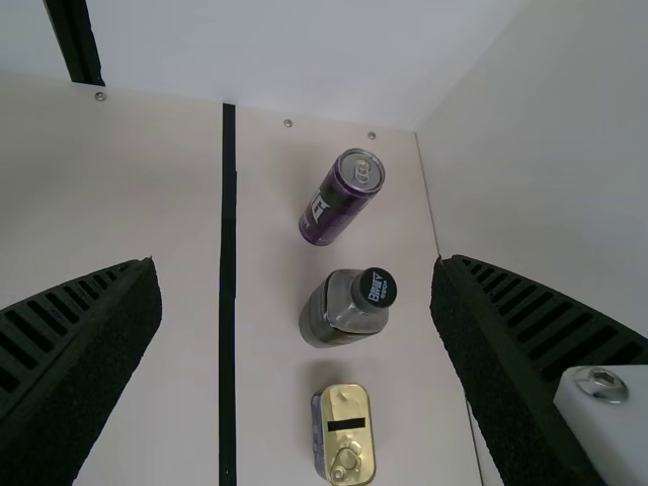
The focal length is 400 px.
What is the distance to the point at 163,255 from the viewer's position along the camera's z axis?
47.3 cm

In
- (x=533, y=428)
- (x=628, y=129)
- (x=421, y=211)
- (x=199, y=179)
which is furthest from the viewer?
(x=421, y=211)

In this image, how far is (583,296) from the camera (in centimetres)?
39.0

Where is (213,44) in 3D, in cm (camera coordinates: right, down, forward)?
(-13.8, -24.6, 48.9)

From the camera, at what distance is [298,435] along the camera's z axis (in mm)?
445

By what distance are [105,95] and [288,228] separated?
11.86 inches

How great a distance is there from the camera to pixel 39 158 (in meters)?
0.469

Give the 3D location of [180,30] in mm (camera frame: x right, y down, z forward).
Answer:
(-171, -251, 467)

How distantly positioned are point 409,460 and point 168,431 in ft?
0.916

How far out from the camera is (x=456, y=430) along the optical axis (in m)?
0.507

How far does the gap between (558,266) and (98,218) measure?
0.519 m

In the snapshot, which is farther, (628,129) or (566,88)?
(566,88)

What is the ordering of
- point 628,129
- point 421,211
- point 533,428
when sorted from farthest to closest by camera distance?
point 421,211, point 628,129, point 533,428

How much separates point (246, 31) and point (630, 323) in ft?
1.664

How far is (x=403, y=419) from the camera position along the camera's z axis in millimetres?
491

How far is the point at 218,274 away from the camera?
0.485 m

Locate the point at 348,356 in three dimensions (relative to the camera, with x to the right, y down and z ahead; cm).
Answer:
(3.0, 14.3, 49.9)

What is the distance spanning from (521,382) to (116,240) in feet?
1.580

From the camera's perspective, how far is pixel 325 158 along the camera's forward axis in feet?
1.982

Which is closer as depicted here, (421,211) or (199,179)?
(199,179)

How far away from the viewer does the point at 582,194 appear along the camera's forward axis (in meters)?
0.395

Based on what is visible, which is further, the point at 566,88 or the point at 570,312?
the point at 566,88

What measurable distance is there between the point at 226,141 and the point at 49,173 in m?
0.218
